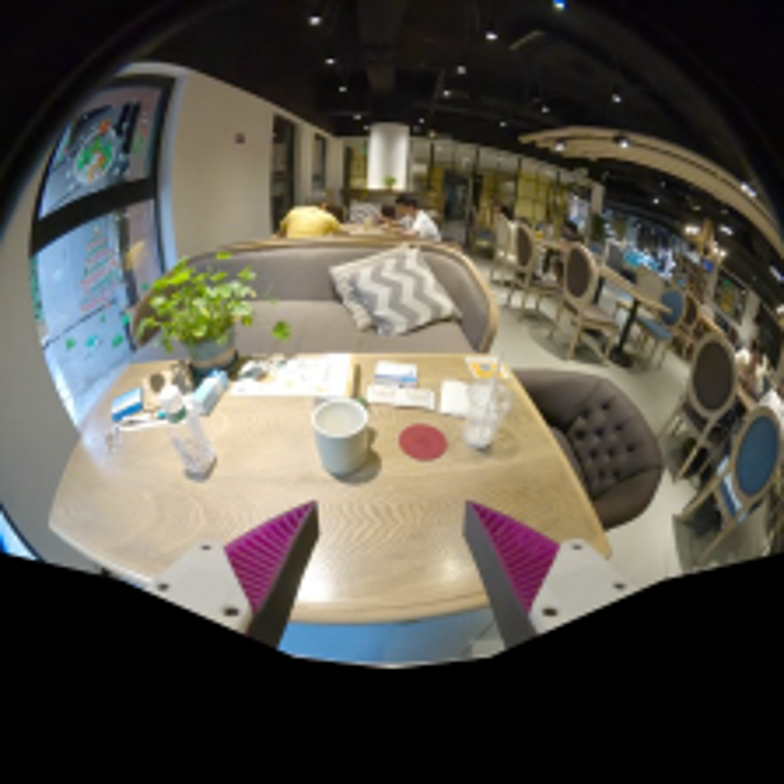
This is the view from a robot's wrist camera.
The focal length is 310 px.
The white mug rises 9.7cm from the table.
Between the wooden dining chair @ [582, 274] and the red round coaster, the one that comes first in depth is the red round coaster.
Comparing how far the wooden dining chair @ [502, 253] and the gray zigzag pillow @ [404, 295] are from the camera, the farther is the wooden dining chair.
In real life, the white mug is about 12.0cm long.
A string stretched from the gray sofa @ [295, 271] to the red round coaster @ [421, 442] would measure 130.6cm.
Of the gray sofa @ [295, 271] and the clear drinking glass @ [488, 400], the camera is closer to the clear drinking glass.
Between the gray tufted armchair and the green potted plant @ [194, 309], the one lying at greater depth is the gray tufted armchair.
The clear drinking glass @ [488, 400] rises 10.5cm from the table.
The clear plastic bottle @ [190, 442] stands 16.1cm high.
